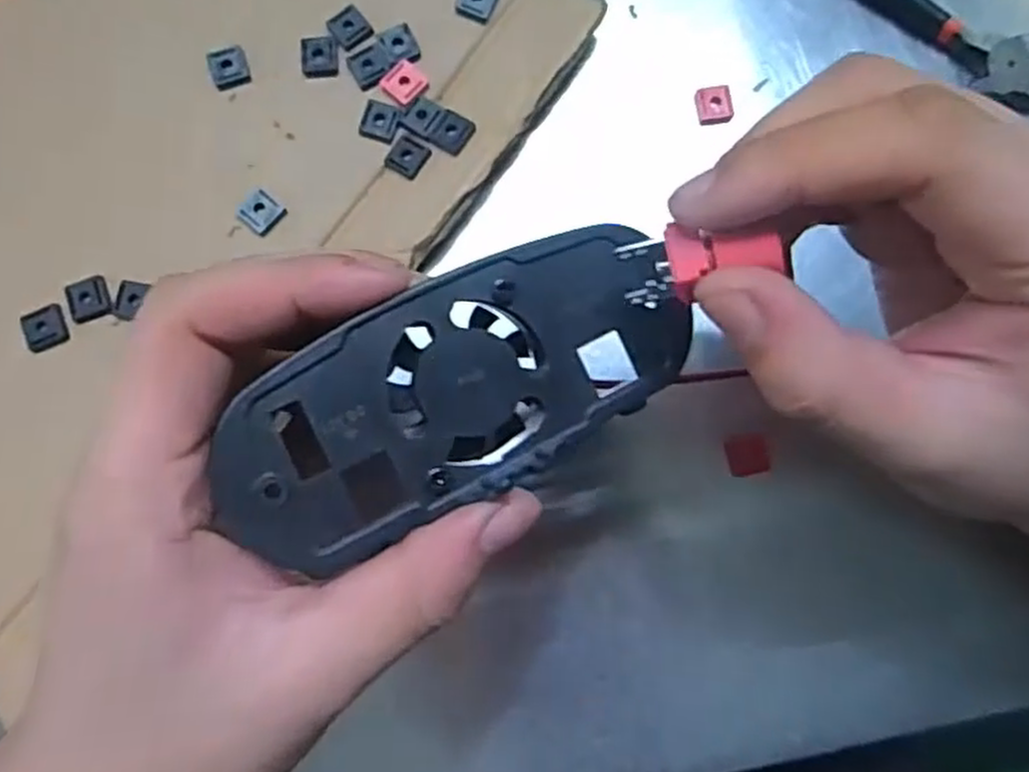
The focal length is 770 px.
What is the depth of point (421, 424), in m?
0.171
